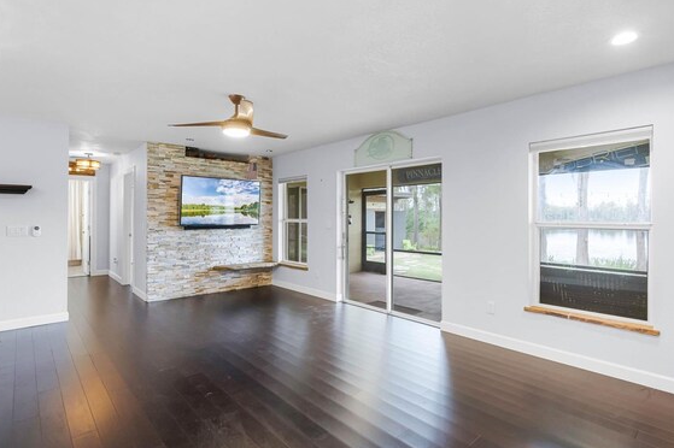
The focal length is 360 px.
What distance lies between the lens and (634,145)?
3.10 m

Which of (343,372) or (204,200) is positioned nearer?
(343,372)

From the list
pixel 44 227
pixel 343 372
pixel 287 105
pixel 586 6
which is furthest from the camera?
pixel 44 227

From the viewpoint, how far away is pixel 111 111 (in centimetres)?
429

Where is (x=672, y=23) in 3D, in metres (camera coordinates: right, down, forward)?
(2.16, -1.29, 2.23)

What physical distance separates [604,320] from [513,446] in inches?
67.2

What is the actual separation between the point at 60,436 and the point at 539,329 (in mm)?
3980

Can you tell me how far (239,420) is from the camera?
101 inches

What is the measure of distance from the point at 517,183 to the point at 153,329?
180 inches

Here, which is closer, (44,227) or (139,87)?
(139,87)

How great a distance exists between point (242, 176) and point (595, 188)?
18.6ft

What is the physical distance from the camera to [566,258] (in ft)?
11.7

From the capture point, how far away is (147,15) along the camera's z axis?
87.8 inches

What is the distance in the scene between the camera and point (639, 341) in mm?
3009

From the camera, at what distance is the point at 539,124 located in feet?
11.8

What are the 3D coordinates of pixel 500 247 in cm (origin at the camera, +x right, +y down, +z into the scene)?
(178, 25, 390)

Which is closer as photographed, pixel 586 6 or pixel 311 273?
pixel 586 6

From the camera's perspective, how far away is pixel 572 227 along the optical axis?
3.48 metres

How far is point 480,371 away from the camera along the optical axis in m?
3.29

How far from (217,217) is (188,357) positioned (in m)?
3.35

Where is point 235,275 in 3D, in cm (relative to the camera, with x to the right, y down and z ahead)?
(-193, 97, 708)

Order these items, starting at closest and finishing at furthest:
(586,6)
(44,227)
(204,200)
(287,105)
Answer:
(586,6) < (287,105) < (44,227) < (204,200)

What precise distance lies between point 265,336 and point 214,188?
3300mm
